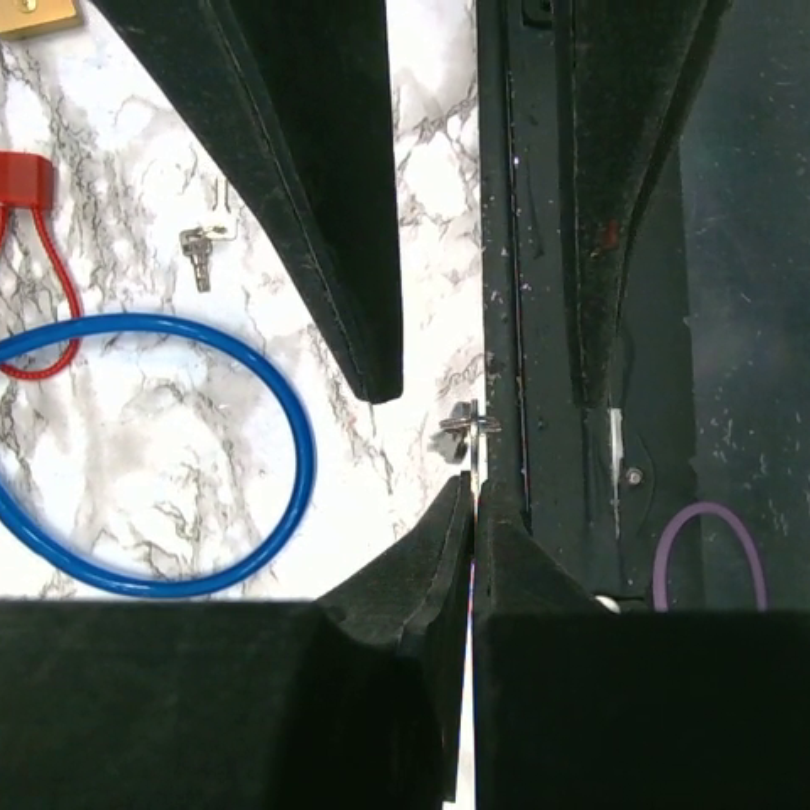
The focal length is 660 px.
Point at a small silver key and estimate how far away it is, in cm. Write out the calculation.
Location: (194, 243)
Edge pixels: (190, 230), (210, 282)
Apparent size = √((210 − 190)² + (282 − 230)²) = 56 px
True size ≈ 3.6 cm
Distance from the camera = focal length × true size / apparent size = 660 × 3.6 / 56 = 42.4 cm
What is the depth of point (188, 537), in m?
0.430
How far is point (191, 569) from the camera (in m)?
0.430
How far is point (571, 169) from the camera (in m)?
0.085
